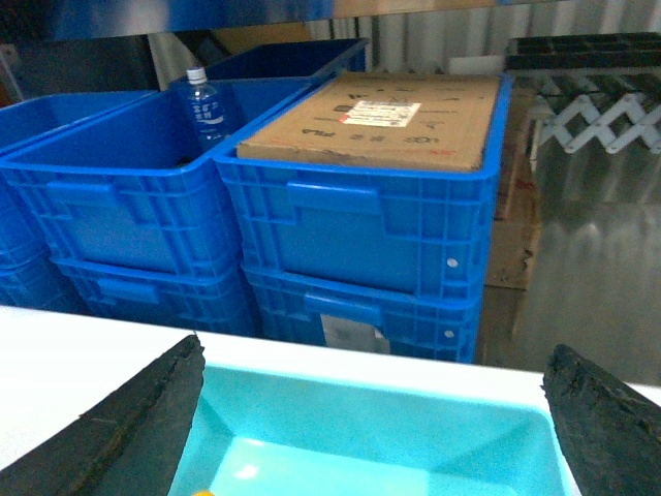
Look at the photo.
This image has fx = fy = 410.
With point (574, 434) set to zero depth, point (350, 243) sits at 15.4 inches.
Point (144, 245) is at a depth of 21.6 inches.
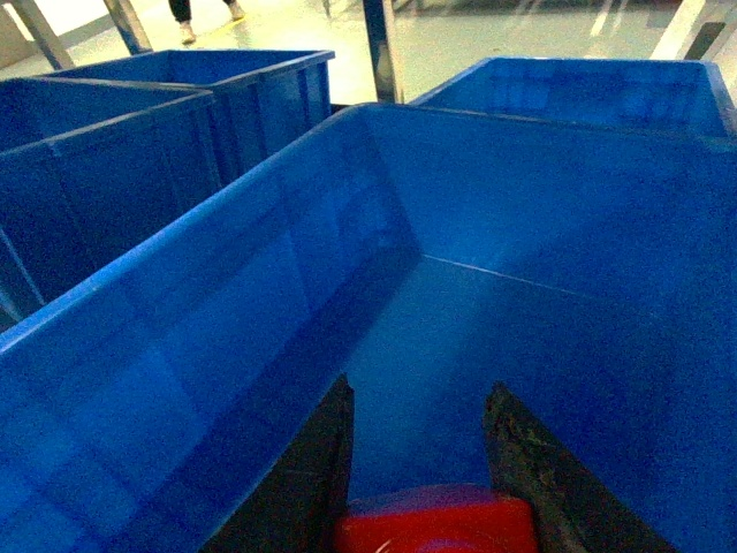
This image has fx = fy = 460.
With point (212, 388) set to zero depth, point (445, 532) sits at -10.9 inches.
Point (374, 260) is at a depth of 19.9 inches.
